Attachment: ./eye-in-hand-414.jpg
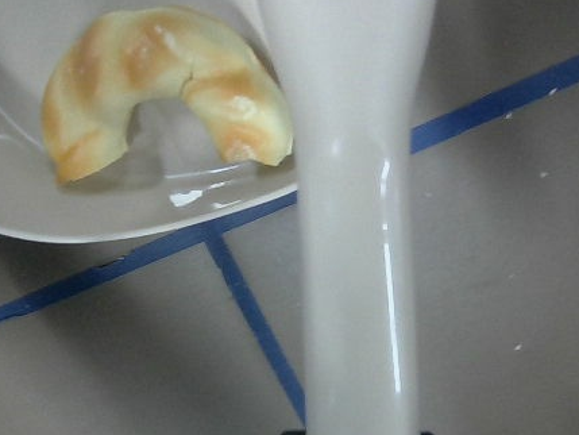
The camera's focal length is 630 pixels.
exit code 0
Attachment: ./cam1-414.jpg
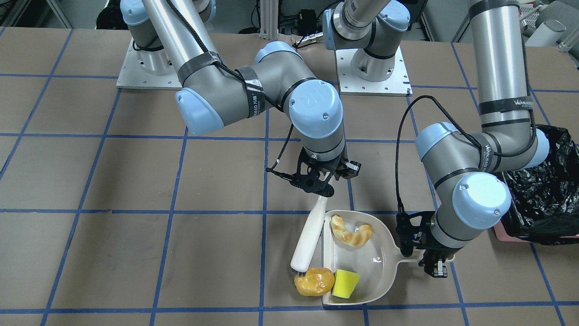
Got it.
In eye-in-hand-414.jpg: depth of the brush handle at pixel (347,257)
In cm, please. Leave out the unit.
12.1
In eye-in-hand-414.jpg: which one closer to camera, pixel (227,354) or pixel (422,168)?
pixel (422,168)
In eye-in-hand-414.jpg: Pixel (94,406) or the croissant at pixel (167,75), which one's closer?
croissant at pixel (167,75)
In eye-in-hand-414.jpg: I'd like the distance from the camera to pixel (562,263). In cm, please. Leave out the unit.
26.5
